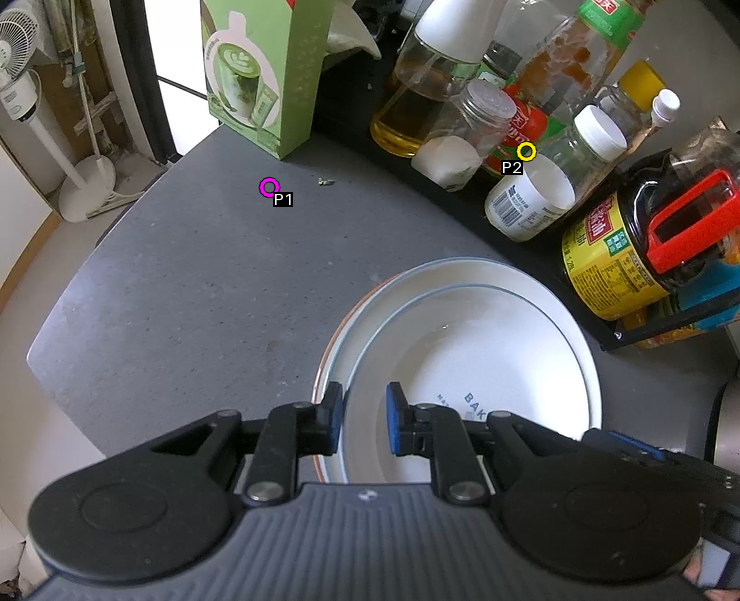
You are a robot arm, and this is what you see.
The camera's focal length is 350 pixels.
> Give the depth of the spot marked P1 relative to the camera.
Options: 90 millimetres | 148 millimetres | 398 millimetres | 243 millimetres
243 millimetres
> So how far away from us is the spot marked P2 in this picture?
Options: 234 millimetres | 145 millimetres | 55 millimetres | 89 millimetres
234 millimetres
